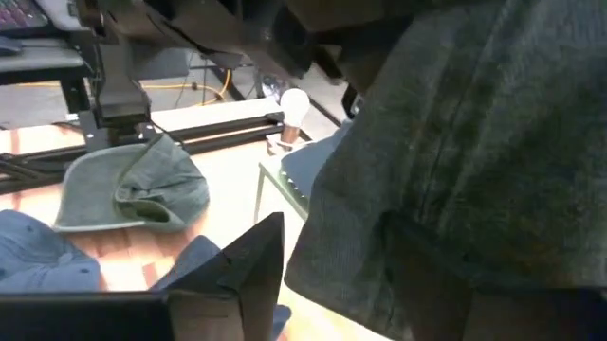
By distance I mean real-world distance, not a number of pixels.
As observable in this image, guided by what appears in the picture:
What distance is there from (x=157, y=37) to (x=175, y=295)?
0.152 m

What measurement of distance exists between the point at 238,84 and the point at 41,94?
1.330m

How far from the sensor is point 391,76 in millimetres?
84

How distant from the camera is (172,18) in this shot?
118 mm

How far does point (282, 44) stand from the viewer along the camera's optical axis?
0.092m

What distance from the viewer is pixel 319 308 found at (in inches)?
17.45

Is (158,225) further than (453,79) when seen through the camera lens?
Yes

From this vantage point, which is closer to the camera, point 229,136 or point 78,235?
point 78,235

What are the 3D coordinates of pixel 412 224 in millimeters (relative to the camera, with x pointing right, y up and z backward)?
(30, -16, -91)

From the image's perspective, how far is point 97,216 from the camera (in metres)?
0.470

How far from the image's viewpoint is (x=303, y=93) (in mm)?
634

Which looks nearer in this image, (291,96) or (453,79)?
(453,79)

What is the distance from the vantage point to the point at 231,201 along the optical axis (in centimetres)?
57.0

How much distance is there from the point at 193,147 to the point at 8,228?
1.048 feet

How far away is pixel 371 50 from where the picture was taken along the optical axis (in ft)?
0.290

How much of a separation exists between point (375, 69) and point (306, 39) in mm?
23

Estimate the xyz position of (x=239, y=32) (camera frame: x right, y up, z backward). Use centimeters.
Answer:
(-2.3, 4.5, -10.0)

